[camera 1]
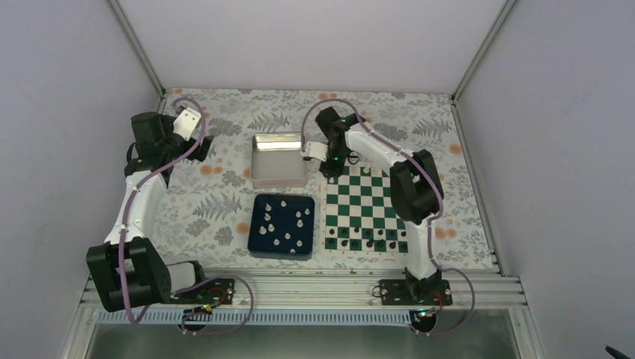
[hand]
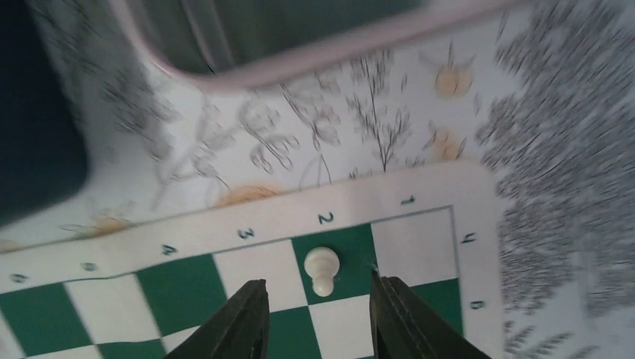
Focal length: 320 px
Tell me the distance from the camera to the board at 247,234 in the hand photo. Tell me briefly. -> 14.7 centimetres.
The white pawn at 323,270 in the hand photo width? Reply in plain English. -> The white pawn at 323,270 in the hand photo: about 1.5 centimetres.
